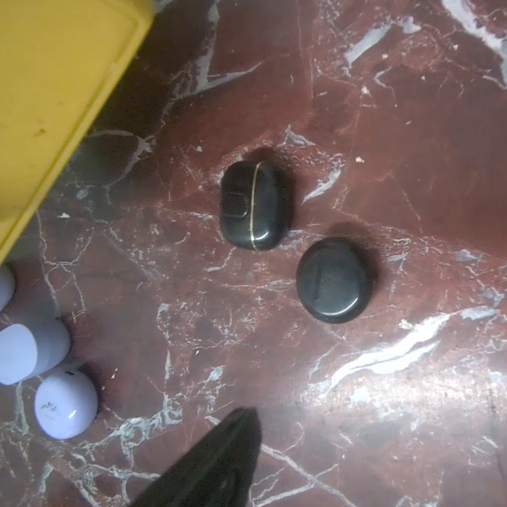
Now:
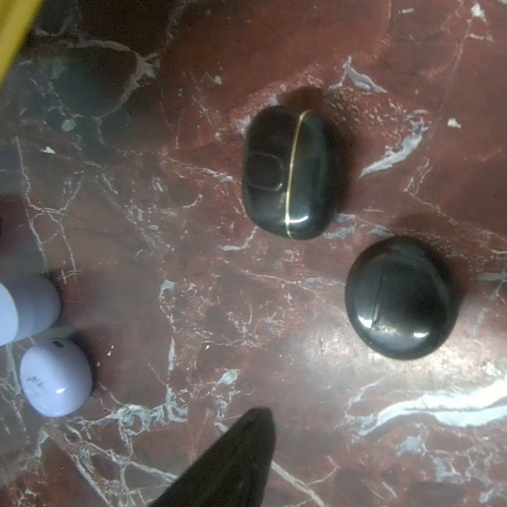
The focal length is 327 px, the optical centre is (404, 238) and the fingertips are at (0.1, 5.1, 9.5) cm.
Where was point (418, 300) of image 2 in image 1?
[346, 279]
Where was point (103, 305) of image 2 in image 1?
[108, 334]
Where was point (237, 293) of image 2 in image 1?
[219, 303]
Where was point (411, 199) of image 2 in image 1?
[338, 213]
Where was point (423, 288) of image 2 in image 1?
[348, 270]
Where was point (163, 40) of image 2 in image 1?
[158, 126]
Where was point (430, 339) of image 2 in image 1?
[357, 305]
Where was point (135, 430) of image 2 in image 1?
[136, 441]
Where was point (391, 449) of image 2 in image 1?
[344, 403]
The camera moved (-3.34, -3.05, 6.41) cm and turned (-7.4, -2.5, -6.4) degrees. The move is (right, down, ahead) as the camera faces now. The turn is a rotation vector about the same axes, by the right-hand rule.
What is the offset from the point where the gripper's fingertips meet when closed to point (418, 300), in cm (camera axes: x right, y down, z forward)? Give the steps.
Match in image 1: (346, 279)
Lens distortion: small
Corrected for the turn = (346, 279) rotated by (7.4, 2.5, 6.4) degrees = (359, 231)
Disparity in y = 231 − 300 = -69 px
Pixels from centre = 231 − 238 = -7 px
Depth = (focal length × move down − pixels from centre × move ahead) ÷ disparity = (327 × (-3.05) − (-7) × 6.41) ÷ (-69) = (-997.35 − (-44.87)) ÷ (-69) = -952.48 ÷ (-69) = 13.8 cm
Right of the camera = (x − centre x) × depth ÷ focal length = (418 − 404) × 13.8 ÷ 327 = 0.6 cm
Down from the camera = (y − centre y) × depth ÷ focal length = (300 − 238) × 13.8 ÷ 327 = 2.6 cm
From the fingertips = (right, down, depth) − fingertips = (0.6, 2.6, 13.8) − (0.1, 5.1, 9.5) = (0.5, -2.5, 4.3) cm
Would the fingertips close on that exact spot? no
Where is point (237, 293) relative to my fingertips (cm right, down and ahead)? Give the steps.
Match in image 1: (219, 303)
Lens distortion: small
Corrected for the turn = (219, 303) rotated by (7.4, 2.5, 6.4) degrees = (236, 240)
Disparity in y = 240 − 293 = -53 px
Pixels from centre = 240 − 238 = 2 px
Depth = (focal length × move down − pixels from centre × move ahead) ÷ disparity = (327 × (-3.05) − 2 × 6.41) ÷ (-53) = (-997.35 − 12.82) ÷ (-53) = -1010.17 ÷ (-53) = 19.1 cm
Right of the camera ≈ -9.8 cm
Down from the camera ≈ 3.0 cm
From the fingertips = (right, down, depth) − fingertips = (-9.8, 3.0, 19.1) − (0.1, 5.1, 9.5) = (-9.9, -2.1, 9.6) cm
Would the fingertips close on that exact spot? no
